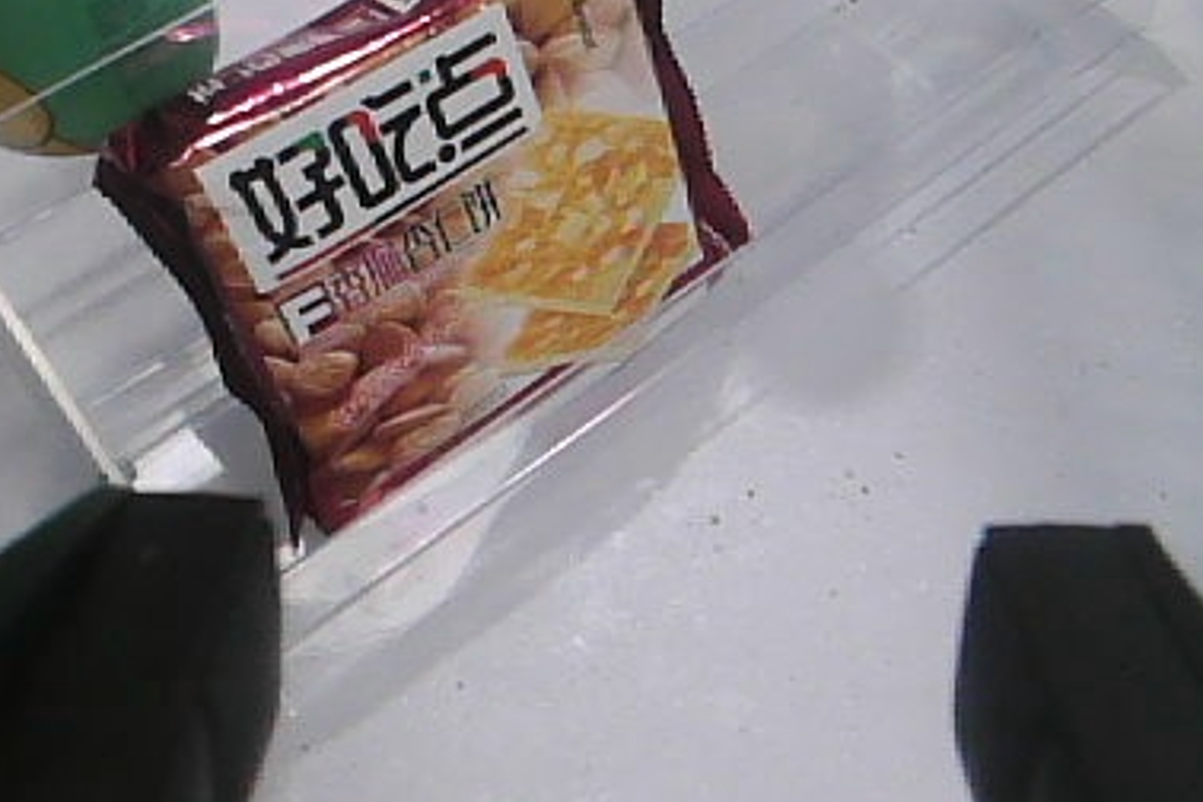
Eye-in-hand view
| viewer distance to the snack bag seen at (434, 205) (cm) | 36.3 |
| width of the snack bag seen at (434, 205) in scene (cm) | 13.3 |
